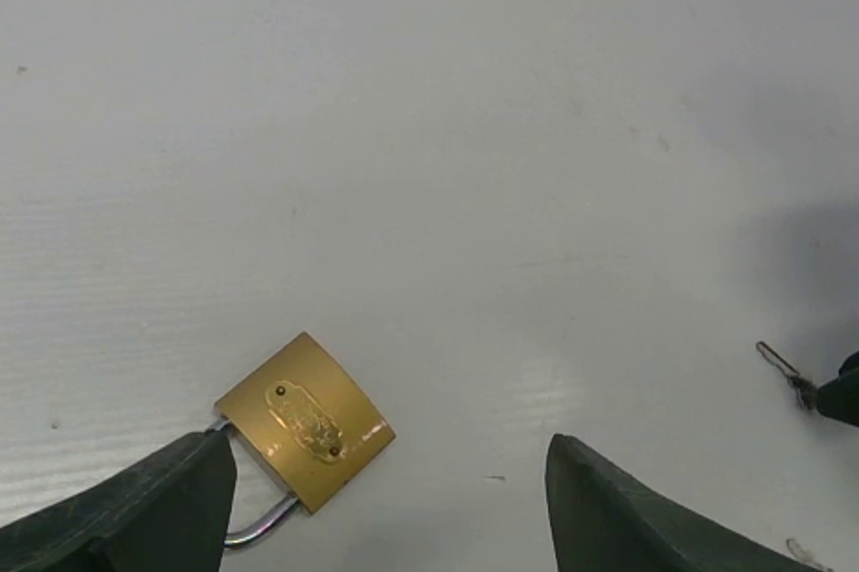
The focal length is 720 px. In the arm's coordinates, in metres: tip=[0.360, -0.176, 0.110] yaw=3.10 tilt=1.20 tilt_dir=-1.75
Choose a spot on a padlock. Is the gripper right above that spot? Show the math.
Padlock: at (306, 423)
Where the gripper would land: (310, 489)
Offset right in the image ≈ -0.003 m
Offset up in the image ≈ 0.020 m
Image right, in the arm's axes = (cos(yaw), sin(yaw)) = (cos(3.10), sin(3.10)) = (-0.999, 0.042)
Image up, in the arm's axes = (-sin(yaw), cos(yaw)) = (-0.042, -0.999)
Move = offset right · image right + offset up · image up = -0.003 · (-0.999, 0.042) + 0.020 · (-0.042, -0.999) = (0.002, -0.020) m
New position = tip + move = (0.360, -0.176) + (0.002, -0.020) = (0.362, -0.196) m
Distance to move = √(0.002² + (-0.020)²) = 0.02010 m
Lined up (within 0.02 m)? 0.02010 ≥ 0.02, so no
